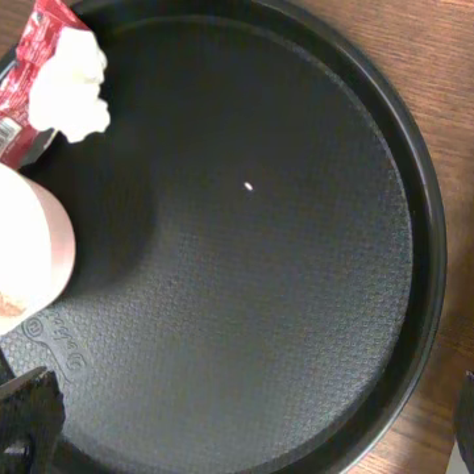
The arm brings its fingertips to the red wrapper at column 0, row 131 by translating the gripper 18.6 centimetres left, 1.4 centimetres up and 23.4 centimetres forward.
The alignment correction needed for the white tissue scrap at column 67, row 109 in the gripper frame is 12.8 centimetres left and 3.0 centimetres up.
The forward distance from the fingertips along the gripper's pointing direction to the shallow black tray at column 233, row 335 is 16.5 centimetres.
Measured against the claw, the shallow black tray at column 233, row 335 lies left.
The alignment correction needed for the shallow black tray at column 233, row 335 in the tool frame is 1.8 centimetres left and 11.1 centimetres down.
